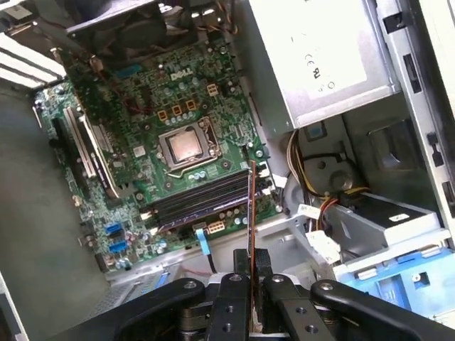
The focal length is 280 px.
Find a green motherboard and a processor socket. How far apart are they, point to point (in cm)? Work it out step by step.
Green motherboard: at (166, 124), depth ~ 34.0 cm
Processor socket: at (188, 145), depth ~ 34.1 cm
Gap in the image plane ~ 3.7 cm
Depth gap = 34.1 - 34.0 = 0.1 cm
Straight-line distance = sqrt(gap in the image plane**2 + depth gap**2) = sqrt(3.7**2 + 0.1**2) = 3.7 cm
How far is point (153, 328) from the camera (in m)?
0.09
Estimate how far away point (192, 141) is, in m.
0.34
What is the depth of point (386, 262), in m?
0.20
